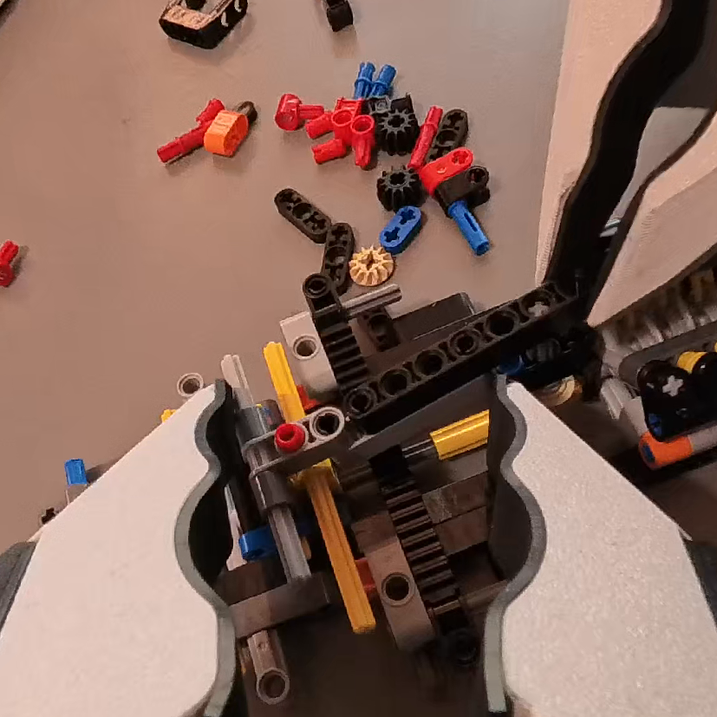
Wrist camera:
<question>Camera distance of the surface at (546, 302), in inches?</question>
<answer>5.7 inches or so.</answer>
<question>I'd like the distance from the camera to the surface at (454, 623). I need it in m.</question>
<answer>About 0.137 meters from the camera.</answer>
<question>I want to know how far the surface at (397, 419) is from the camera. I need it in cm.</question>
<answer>Roughly 14.5 centimeters from the viewpoint.</answer>
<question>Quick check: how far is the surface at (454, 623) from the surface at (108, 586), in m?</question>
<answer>Roughly 0.080 meters in a straight line.</answer>
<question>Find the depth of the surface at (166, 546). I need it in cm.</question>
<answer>The camera is 8.8 centimeters from the surface at (166, 546).</answer>
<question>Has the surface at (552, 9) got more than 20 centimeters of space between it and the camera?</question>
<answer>Yes.</answer>
